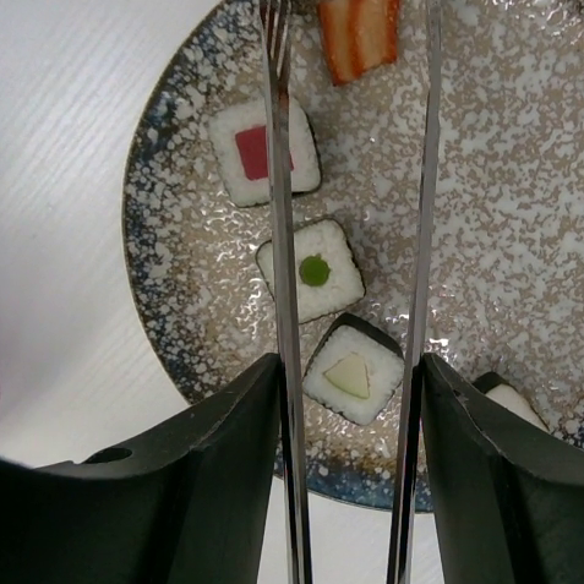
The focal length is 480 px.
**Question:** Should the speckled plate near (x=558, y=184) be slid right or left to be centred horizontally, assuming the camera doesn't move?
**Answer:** Left.

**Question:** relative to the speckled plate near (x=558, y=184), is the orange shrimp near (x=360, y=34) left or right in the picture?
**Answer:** Left.

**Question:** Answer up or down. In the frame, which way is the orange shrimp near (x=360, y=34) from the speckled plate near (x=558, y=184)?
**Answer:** Up.

